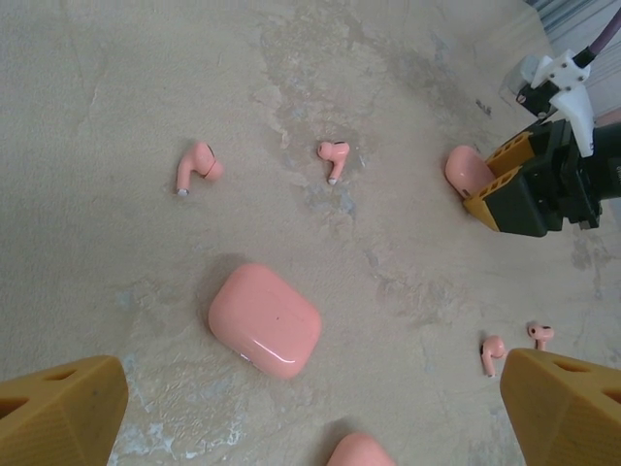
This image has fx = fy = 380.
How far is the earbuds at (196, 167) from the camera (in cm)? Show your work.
True size ~ 2.5 cm
Edge pixels: (176, 182), (214, 155)
Size in the image = sqrt((214 - 176)**2 + (182 - 155)**2) = 47 px
Distance from the camera = focal length * true size / size in the image = 380 * 2.5 / 47 = 20.2 cm
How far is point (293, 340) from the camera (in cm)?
19.5
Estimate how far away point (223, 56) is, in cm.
25.1
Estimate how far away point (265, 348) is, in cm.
18.6
